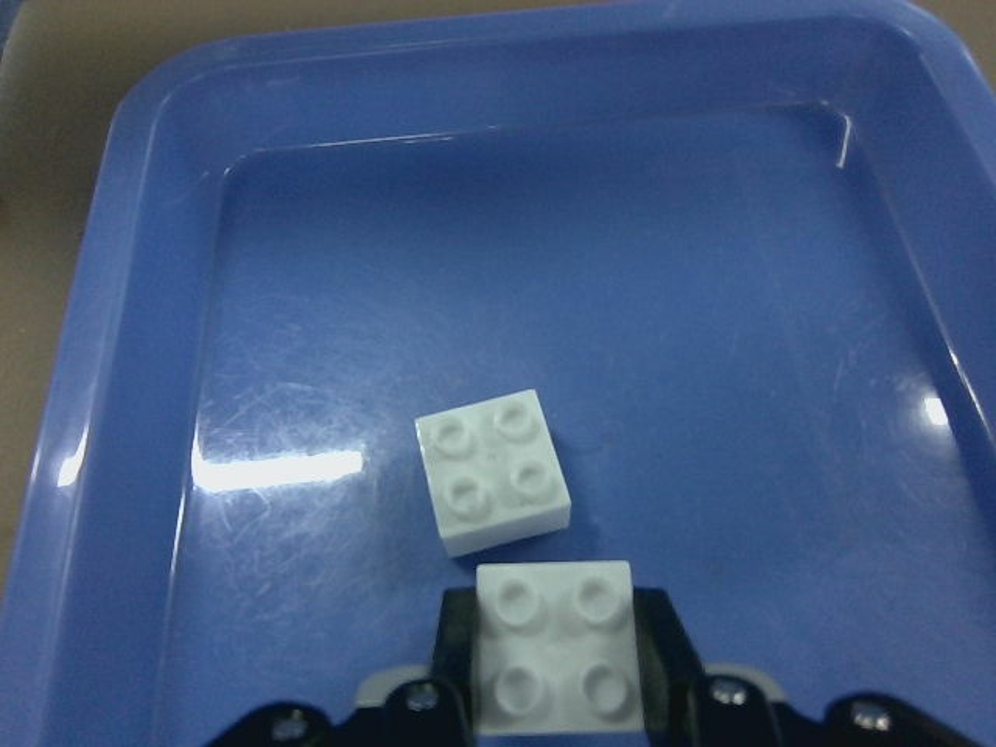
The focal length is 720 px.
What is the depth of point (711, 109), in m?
0.26
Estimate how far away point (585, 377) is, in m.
0.21
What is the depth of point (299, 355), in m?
0.22
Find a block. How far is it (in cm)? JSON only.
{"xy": [489, 458], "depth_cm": 17.6}
